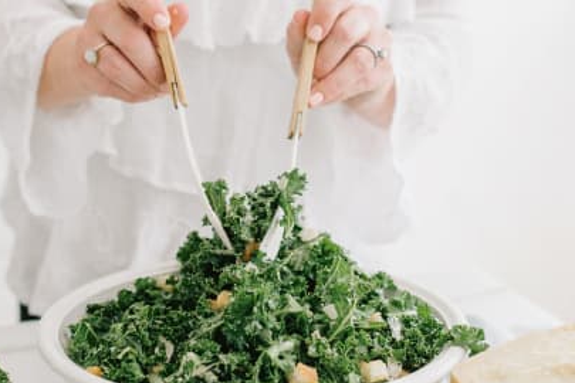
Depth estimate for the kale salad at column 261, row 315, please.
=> Roughly 104.4 centimetres.
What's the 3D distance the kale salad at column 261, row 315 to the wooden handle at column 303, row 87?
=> Around 24.8 centimetres.
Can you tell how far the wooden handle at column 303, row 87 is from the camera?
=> It's roughly 119.0 centimetres from the lens.
